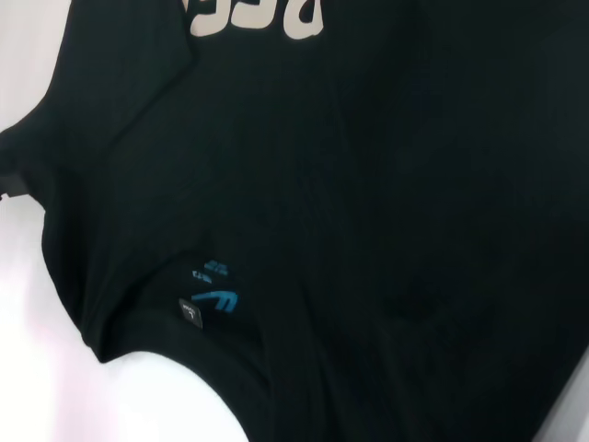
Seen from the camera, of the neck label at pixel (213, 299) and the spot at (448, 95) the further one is the neck label at pixel (213, 299).
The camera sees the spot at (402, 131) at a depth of 24cm.
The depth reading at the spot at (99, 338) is 36cm.
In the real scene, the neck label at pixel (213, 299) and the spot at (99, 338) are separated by 10cm, point to point.
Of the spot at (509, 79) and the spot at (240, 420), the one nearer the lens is the spot at (509, 79).
